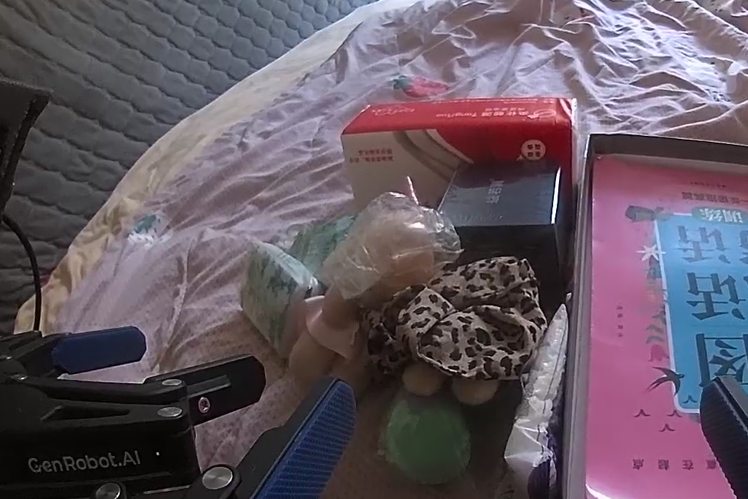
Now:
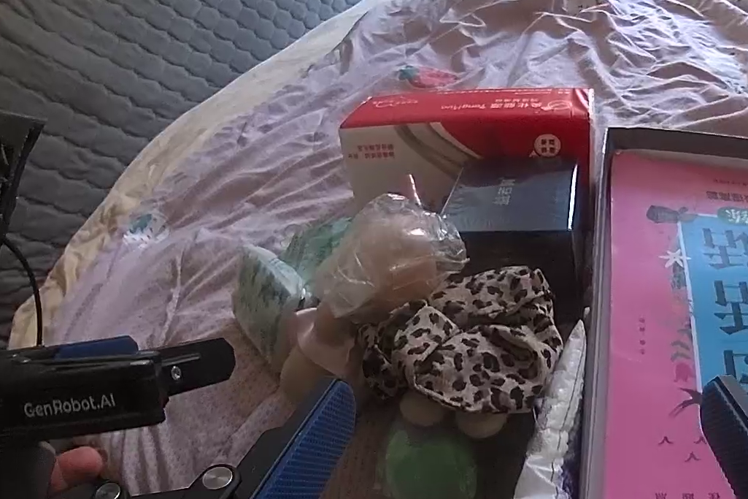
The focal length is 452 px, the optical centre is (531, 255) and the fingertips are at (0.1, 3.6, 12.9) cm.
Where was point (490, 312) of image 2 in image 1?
[482, 295]
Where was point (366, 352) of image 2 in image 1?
[371, 331]
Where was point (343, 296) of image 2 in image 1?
[351, 281]
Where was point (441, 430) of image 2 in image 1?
[439, 399]
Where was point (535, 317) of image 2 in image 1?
[522, 300]
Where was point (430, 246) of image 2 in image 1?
[428, 238]
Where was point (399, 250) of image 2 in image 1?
[401, 240]
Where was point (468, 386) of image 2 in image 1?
[463, 357]
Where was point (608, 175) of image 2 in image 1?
[589, 178]
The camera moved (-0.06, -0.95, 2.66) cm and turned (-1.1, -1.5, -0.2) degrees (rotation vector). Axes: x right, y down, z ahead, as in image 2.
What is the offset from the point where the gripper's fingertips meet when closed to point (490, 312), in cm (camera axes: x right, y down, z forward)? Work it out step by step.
Match in image 1: (482, 295)
Lens distortion: small
Corrected for the turn = (482, 295) rotated by (1.1, 1.5, 0.2) degrees = (494, 286)
Shift in y = 286 - 312 = -26 px
Pixels from centre = 286 - 255 = 31 px
Depth = (focal length · move down - pixels from centre · move ahead) / shift = (452 · (-0.95) - 31 · 2.66) / (-26) = (-429.4 - 82.46) / (-26) = -511.86 / (-26) = 19.7 cm
Right of the camera = (x - centre x) · depth / focal length = (490 - 531) · 19.7 / 452 = -1.8 cm
Down from the camera = (y - centre y) · depth / focal length = (312 - 255) · 19.7 / 452 = 2.5 cm
From the fingertips = (right, down, depth) - fingertips = (-1.8, 2.5, 19.7) - (0.1, 3.6, 12.9) = (-1.9, -1.1, 6.8) cm
Between the fingers? no
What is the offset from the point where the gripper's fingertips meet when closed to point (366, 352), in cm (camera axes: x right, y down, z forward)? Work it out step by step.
Match in image 1: (371, 331)
Lens distortion: small
Corrected for the turn = (371, 331) rotated by (1.1, 1.5, 0.2) degrees = (384, 321)
Shift in y = 321 - 352 = -31 px
Pixels from centre = 321 - 255 = 66 px
Depth = (focal length · move down - pixels from centre · move ahead) / shift = (452 · (-0.95) - 66 · 2.66) / (-31) = (-429.4 - 175.56) / (-31) = -604.96 / (-31) = 19.5 cm
Right of the camera ≈ -7.6 cm
Down from the camera ≈ 4.5 cm
From the fingertips = (right, down, depth) - fingertips = (-7.6, 4.5, 19.5) - (0.1, 3.6, 12.9) = (-7.7, 0.9, 6.6) cm
Between the fingers? no
